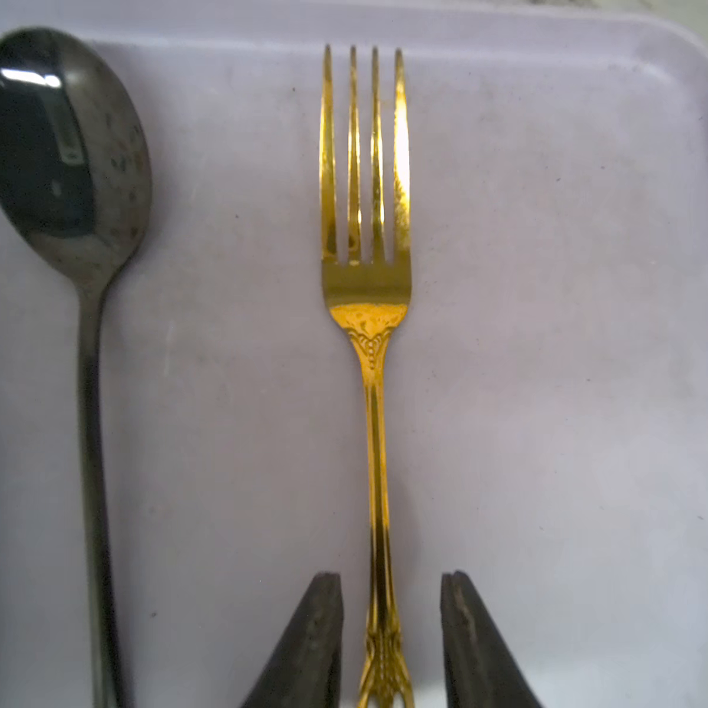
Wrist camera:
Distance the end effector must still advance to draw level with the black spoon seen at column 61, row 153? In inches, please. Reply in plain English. The remaining forward travel before the fingers are even with the black spoon seen at column 61, row 153 is 1.8 in.
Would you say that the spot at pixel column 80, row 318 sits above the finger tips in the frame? Yes.
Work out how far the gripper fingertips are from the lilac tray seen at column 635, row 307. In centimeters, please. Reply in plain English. The gap from the gripper tips to the lilac tray seen at column 635, row 307 is around 10.5 cm.
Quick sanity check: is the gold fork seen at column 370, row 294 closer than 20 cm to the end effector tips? Yes
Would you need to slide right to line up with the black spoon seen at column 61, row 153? No
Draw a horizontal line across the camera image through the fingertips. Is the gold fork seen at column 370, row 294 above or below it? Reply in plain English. The gold fork seen at column 370, row 294 appears above the fingertips in the camera image.
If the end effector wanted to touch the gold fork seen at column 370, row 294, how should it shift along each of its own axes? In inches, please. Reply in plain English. The fingertips will meet the gold fork seen at column 370, row 294 after a gripper-frame move of 0.3 in to the left, 2.1 in up and 1.8 in forward.
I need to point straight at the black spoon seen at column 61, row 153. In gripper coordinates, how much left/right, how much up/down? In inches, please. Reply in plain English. To line the gripper up with the black spoon seen at column 61, row 153 in its own frame, it should move 3.2 in to the left and 3.4 in up.
